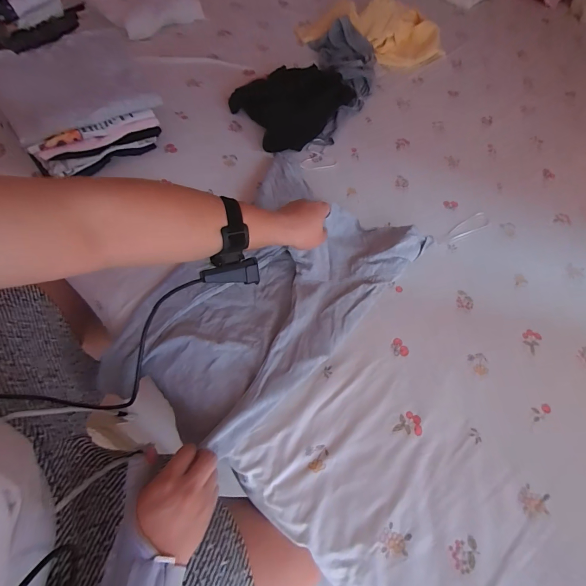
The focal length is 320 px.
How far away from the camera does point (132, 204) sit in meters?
0.332

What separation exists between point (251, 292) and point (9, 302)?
1.239ft

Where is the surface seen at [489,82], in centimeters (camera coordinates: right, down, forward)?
(49.7, -53.2, 78.7)

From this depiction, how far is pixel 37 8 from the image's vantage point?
648 millimetres

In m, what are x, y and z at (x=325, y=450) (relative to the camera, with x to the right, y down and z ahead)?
(0.043, 0.202, 0.419)

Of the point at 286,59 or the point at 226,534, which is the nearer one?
the point at 226,534

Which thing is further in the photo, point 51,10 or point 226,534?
point 51,10

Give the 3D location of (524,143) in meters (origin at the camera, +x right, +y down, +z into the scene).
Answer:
(0.520, -0.334, 0.698)

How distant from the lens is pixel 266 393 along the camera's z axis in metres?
0.432

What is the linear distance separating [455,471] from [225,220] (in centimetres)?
41.9

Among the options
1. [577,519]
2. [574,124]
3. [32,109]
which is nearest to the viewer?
[577,519]

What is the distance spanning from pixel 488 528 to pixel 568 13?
1.390 meters

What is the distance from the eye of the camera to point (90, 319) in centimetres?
70.5

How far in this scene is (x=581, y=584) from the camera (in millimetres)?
340

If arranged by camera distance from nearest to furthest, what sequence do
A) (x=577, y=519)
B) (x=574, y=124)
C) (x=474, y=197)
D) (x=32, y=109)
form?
(x=577, y=519), (x=32, y=109), (x=474, y=197), (x=574, y=124)

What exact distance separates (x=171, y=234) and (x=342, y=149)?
1.582ft

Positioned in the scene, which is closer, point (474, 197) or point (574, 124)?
point (474, 197)

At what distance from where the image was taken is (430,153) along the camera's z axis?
687mm

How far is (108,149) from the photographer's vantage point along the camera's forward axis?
0.603 metres

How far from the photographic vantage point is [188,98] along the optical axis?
2.398 ft

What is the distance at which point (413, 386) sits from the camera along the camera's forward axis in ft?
1.474

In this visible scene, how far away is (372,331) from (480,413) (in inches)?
6.96

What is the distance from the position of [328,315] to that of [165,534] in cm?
31.7
